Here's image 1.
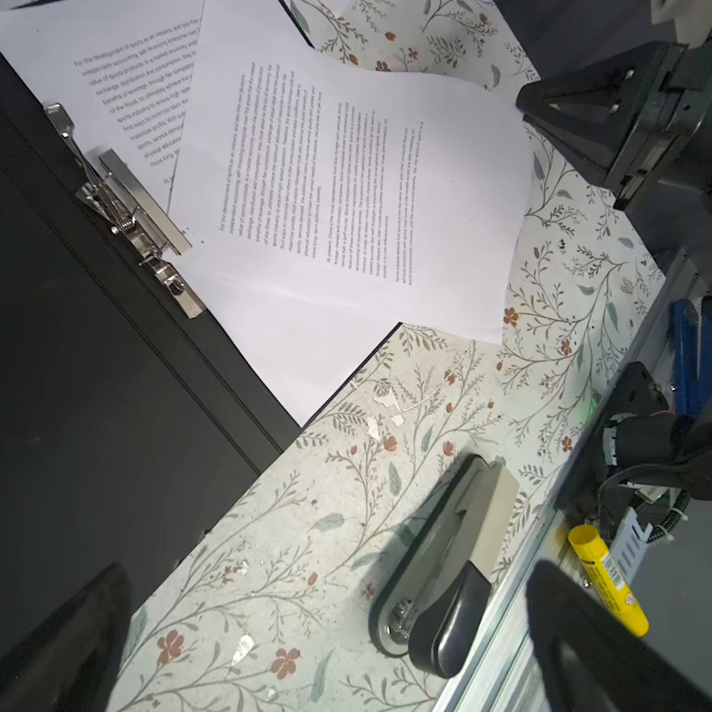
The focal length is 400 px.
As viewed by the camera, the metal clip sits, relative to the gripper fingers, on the left.
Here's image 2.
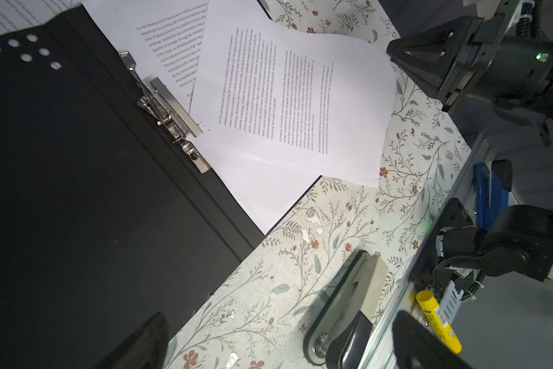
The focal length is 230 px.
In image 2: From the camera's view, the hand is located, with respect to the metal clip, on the right.
